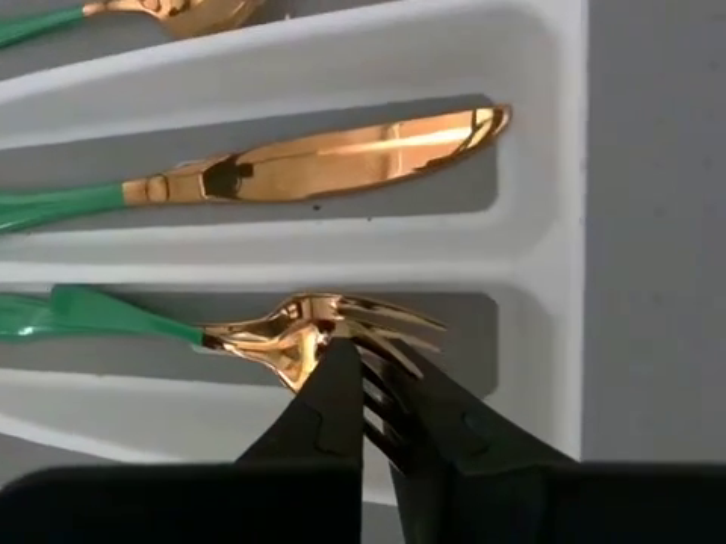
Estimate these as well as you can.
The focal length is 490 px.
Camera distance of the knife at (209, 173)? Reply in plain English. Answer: Somewhere near 156 millimeters.
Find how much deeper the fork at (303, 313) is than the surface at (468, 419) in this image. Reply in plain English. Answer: Looks like 83 millimeters.
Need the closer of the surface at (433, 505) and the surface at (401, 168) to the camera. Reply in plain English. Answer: The surface at (433, 505).
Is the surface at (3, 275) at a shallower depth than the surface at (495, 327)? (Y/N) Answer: N
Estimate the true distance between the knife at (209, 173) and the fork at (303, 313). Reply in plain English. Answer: Around 55 millimeters, point to point.
